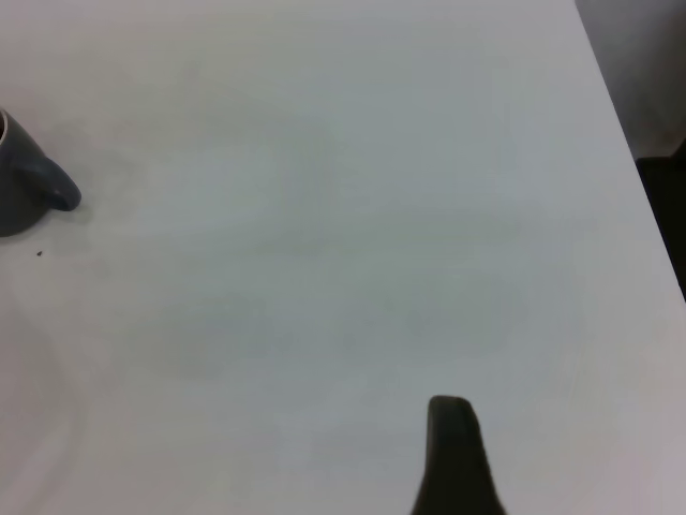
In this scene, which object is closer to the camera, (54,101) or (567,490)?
(567,490)

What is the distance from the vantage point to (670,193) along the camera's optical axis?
1.146 m

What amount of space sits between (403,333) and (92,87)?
39.9 centimetres

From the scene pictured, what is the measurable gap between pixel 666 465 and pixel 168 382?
36.8cm

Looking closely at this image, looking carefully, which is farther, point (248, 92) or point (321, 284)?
point (248, 92)

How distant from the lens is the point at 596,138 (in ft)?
2.046

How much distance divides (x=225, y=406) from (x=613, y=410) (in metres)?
0.289

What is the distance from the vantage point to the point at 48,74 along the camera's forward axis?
2.176 ft

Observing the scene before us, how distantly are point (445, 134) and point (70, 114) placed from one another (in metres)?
0.362

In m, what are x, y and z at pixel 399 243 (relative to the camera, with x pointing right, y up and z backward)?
(0.054, 0.017, -0.563)

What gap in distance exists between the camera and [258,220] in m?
0.574

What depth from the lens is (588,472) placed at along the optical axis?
0.466 metres

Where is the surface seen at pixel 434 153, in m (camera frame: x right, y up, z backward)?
(0.092, 0.103, -0.613)

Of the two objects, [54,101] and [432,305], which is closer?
[432,305]

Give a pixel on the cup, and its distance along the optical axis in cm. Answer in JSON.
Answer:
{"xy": [27, 188], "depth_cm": 54.3}

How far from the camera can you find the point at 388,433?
0.479m

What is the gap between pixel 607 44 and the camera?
1.202 meters

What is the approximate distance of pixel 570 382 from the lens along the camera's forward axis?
19.68 inches
